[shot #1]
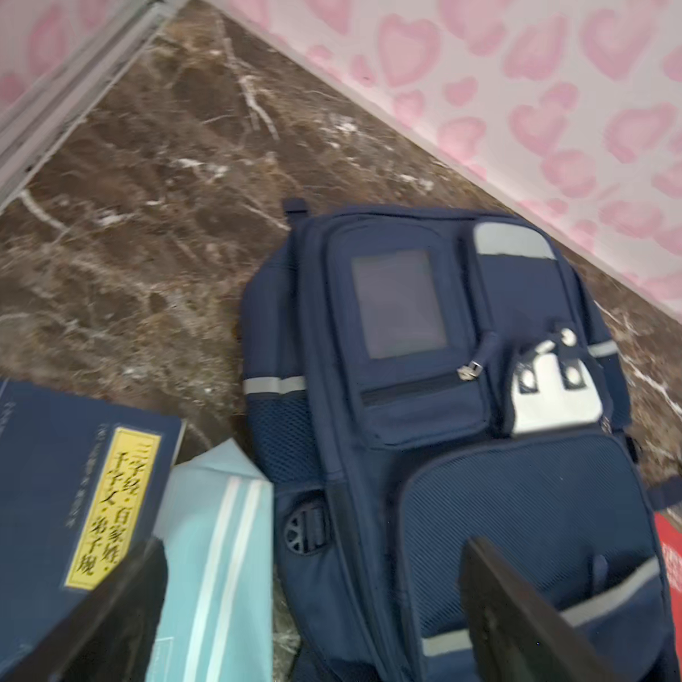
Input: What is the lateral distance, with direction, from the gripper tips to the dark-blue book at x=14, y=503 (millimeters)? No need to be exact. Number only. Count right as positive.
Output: -186
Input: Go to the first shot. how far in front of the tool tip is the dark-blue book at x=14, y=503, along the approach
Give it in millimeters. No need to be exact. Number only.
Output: 108
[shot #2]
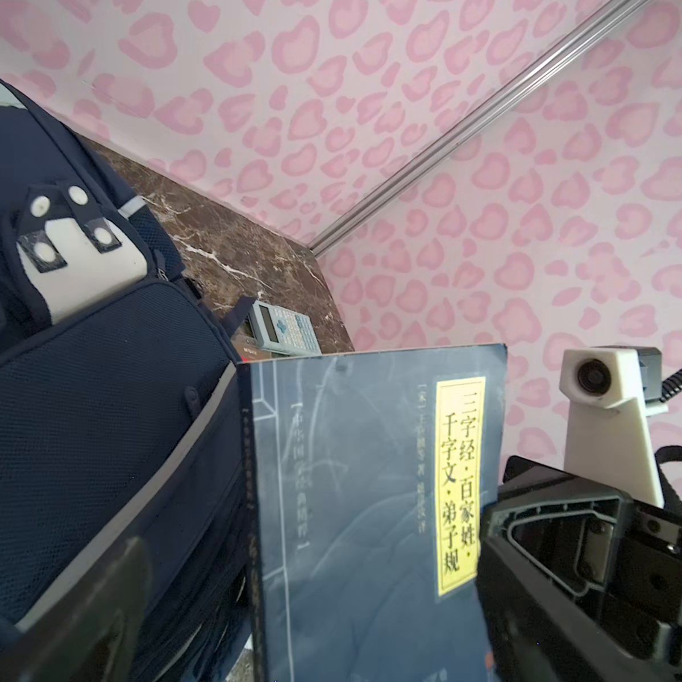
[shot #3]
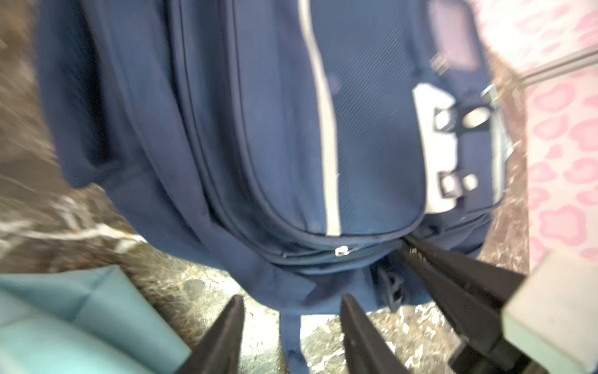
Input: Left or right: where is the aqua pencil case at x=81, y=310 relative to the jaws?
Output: left
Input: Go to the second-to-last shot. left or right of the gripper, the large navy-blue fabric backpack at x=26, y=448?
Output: left
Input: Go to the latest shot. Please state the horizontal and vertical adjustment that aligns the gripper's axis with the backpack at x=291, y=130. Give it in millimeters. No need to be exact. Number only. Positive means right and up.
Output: (+0, +61)
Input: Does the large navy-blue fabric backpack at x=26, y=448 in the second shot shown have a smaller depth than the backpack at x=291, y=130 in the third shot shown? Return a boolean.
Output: false
